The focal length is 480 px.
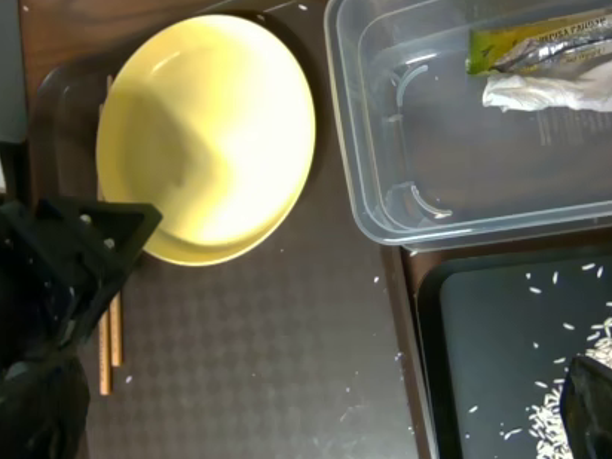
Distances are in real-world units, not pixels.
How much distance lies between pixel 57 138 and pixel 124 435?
0.26 meters

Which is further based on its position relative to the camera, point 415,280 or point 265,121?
point 265,121

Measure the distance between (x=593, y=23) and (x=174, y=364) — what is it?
0.36 m

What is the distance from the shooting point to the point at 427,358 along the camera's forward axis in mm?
310

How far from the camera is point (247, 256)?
0.36 metres

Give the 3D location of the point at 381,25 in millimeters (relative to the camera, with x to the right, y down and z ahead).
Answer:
(42, -114, 267)

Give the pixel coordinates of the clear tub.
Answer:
(443, 178)

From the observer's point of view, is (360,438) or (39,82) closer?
(360,438)

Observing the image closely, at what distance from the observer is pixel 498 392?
0.968 feet

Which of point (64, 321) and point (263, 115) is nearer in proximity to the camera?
point (64, 321)

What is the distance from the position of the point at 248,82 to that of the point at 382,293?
18.5 centimetres

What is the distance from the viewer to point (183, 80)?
38.0 centimetres

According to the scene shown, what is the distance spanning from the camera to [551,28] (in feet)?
0.84

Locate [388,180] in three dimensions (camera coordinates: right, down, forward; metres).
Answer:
(0.053, -0.031, 0.307)

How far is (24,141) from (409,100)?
1.135ft

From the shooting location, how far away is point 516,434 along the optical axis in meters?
0.29

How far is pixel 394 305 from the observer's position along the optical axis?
319 mm

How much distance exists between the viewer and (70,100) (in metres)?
0.42
